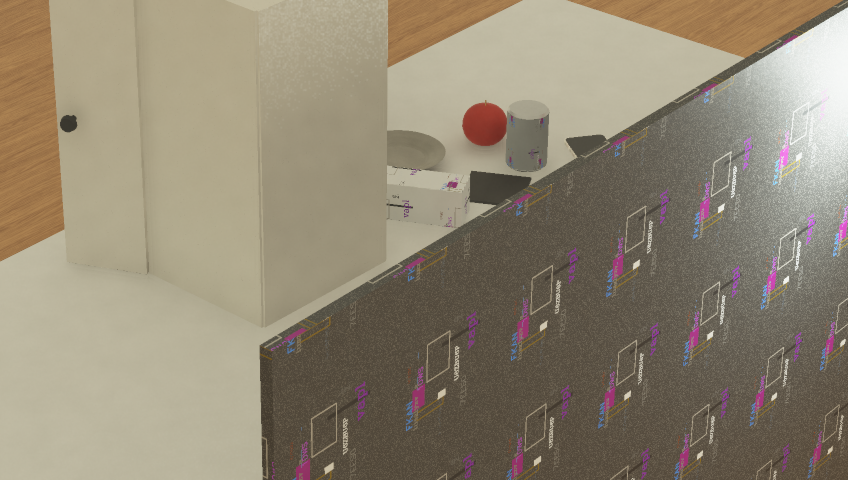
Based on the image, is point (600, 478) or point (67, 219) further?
point (67, 219)

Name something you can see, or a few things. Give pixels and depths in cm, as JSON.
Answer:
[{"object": "tile", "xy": [495, 187], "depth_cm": 410.3}]

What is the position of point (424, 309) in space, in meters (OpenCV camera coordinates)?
(0.001, 0.089, 3.012)

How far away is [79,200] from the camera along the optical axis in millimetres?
3794

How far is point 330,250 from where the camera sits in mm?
3755

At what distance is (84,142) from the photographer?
3.738m

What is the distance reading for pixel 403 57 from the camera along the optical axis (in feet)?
19.796

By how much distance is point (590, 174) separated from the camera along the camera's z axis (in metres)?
3.232

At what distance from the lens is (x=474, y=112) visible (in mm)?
4215

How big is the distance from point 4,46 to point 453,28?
1.167 m

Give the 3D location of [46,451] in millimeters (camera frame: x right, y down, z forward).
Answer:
(-543, 304, 3385)

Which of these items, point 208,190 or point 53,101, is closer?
point 208,190

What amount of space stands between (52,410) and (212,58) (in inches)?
22.65

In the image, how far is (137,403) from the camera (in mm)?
3498

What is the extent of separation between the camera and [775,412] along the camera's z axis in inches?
156.38

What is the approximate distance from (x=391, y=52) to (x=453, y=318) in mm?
3045

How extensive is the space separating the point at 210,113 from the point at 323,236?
290 mm

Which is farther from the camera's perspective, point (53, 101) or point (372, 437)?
point (53, 101)
